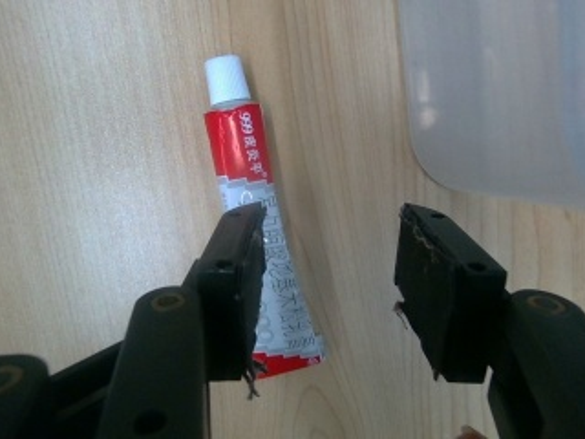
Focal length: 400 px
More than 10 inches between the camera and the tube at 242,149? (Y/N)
N.

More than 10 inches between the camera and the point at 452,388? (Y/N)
N.

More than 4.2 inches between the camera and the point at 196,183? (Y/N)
Y.

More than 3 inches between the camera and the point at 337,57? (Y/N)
Y.

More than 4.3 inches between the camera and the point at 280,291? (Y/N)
Y.

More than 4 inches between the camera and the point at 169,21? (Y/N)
Y.

